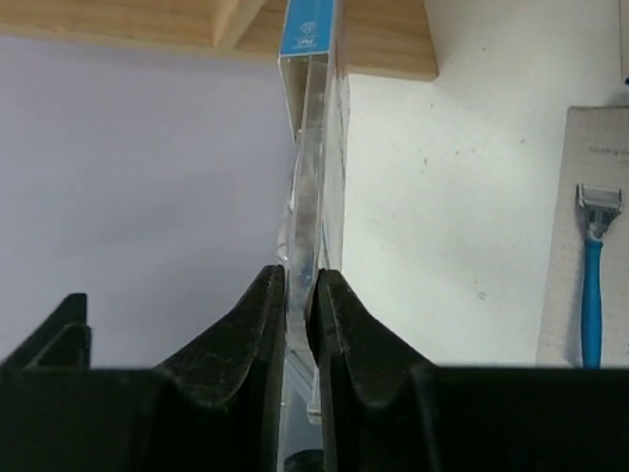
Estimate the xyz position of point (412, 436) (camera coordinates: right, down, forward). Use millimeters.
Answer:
(6, 12, 33)

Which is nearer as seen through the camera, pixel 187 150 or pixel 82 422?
pixel 82 422

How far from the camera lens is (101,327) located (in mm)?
651

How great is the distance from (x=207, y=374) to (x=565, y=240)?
32.3 centimetres

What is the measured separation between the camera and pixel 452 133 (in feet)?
1.59

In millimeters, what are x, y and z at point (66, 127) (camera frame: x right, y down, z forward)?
(-261, -114, 563)

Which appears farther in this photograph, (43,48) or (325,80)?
(43,48)

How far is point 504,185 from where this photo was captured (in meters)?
0.44

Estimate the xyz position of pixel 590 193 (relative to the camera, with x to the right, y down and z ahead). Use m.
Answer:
(0.167, -0.026, 0.333)

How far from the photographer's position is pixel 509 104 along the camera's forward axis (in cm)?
42.5

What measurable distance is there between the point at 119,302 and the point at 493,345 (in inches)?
16.76

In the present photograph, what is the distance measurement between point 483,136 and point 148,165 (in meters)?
0.37

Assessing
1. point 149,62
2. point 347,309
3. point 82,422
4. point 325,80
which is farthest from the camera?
point 149,62

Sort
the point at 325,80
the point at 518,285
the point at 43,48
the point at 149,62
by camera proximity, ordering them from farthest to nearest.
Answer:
the point at 149,62
the point at 43,48
the point at 518,285
the point at 325,80

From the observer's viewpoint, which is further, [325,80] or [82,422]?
[325,80]

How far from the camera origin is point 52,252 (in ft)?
1.96

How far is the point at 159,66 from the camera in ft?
1.93

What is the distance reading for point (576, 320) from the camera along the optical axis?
345mm

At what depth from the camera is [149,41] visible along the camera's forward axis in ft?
1.22

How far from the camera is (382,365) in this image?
0.266 feet

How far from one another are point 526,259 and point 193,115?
39.6cm

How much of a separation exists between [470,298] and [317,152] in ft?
1.11

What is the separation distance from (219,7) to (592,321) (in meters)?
0.32
